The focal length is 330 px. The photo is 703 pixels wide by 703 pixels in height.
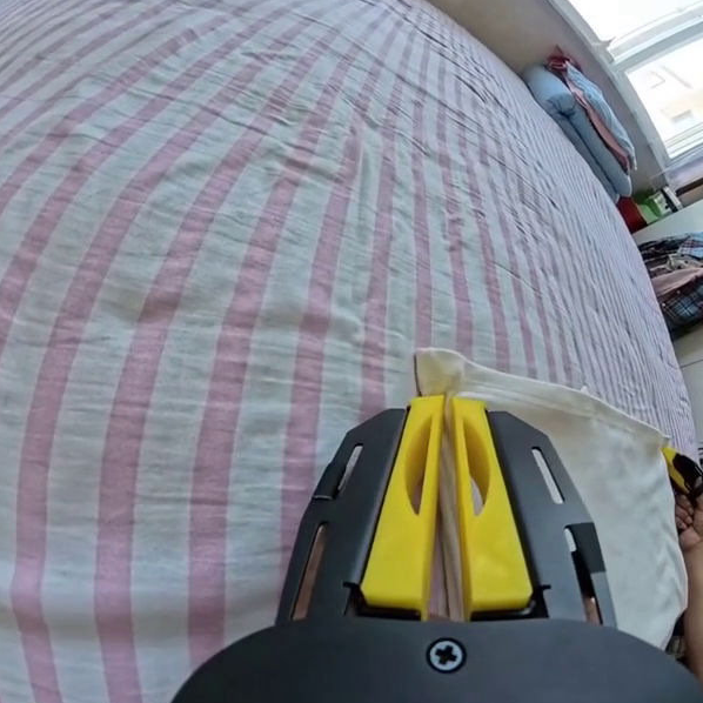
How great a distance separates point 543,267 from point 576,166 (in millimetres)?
1381

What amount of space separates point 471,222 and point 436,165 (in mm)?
133

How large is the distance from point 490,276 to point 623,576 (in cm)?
58.3

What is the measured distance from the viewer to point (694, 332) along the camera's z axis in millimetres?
1910

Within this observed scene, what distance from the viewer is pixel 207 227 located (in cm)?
26.8

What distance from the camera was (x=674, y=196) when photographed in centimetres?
228.8

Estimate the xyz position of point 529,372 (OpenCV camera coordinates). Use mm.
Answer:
(240, 23, 404)

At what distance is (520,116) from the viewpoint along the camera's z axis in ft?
3.506

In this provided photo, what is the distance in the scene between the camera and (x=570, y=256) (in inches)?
28.06

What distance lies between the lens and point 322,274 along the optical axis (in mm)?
312

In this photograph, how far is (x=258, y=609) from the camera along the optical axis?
0.583ft

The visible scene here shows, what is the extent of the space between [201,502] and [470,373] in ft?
0.883

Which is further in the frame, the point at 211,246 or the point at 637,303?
the point at 637,303

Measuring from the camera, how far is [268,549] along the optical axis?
0.653 ft

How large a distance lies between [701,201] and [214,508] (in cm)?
446.2

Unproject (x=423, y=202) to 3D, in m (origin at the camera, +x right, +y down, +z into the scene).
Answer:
(0.096, -0.220, 0.456)

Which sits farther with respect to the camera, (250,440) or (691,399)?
(691,399)

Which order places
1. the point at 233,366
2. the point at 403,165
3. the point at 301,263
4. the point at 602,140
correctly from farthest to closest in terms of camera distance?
the point at 602,140, the point at 403,165, the point at 301,263, the point at 233,366

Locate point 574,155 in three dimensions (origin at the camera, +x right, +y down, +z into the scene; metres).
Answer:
(1.184, -1.198, 1.448)

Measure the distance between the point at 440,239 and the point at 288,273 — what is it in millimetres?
243

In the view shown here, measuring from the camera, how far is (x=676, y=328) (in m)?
1.954

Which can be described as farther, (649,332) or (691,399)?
(691,399)

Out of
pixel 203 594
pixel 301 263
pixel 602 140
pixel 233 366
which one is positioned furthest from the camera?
pixel 602 140
